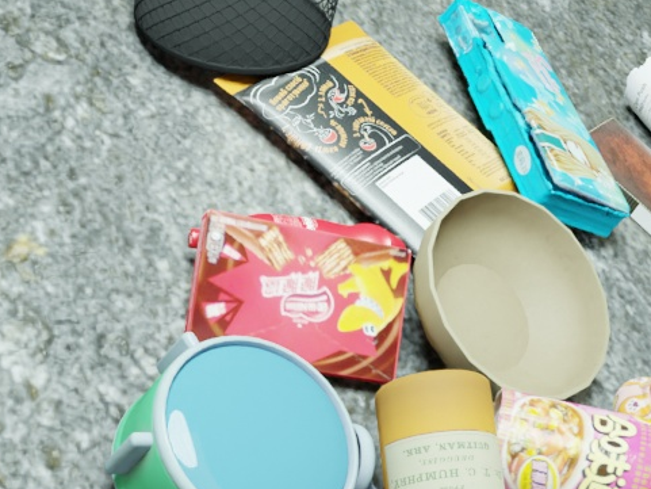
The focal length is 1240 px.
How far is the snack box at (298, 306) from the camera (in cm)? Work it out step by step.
Endpoints: (190, 295), (408, 295)
Physical size ≈ 13.6 cm
Size in the image = 408 − 190 = 218 px
Depth = focal length × physical size ÷ size in the image = 1240 × 13.6 ÷ 218 = 77.4 cm
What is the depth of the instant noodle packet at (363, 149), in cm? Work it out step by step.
Endpoints: (215, 77), (417, 249)
Physical size ≈ 19.8 cm
Size in the image = √((417 − 215)² + (249 − 77)²) = 265 px
Depth = focal length × physical size ÷ size in the image = 1240 × 19.8 ÷ 265 = 92.6 cm
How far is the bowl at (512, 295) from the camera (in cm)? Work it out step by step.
Endpoints: (511, 191), (512, 389)
Physical size ≈ 13.4 cm
Size in the image = √((512 − 511)² + (389 − 191)²) = 198 px
Depth = focal length × physical size ÷ size in the image = 1240 × 13.4 ÷ 198 = 83.9 cm
